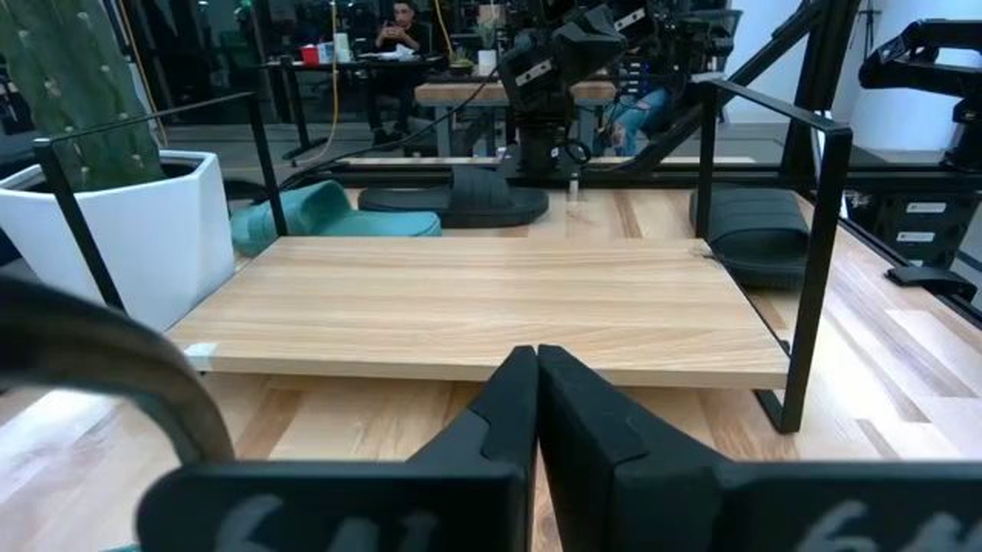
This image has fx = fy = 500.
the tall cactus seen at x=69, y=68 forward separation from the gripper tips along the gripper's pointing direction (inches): 10.1
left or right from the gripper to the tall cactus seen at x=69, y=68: left
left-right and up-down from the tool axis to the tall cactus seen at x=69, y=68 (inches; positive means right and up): (-11.5, 3.0)
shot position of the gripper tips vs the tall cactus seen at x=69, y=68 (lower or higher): lower
